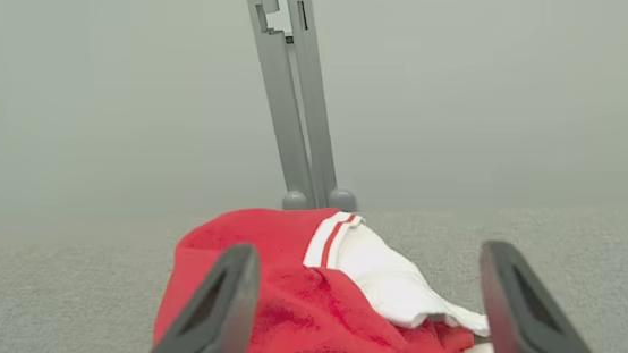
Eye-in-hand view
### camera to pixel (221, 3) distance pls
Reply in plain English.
The range from the camera to pixel (221, 3) is 730 millimetres.

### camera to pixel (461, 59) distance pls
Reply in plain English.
The range from the camera to pixel (461, 59) is 692 millimetres.

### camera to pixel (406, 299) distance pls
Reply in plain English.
The range from the camera to pixel (406, 299) is 229 millimetres.

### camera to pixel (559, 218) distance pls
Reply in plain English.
The range from the camera to pixel (559, 218) is 421 millimetres.

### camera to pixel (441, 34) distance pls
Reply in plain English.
The range from the camera to pixel (441, 34) is 686 millimetres.

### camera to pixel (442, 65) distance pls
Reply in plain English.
The range from the camera to pixel (442, 65) is 701 millimetres.

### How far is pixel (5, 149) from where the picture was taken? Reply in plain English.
From the viewpoint of this photo, pixel (5, 149) is 890 millimetres away.

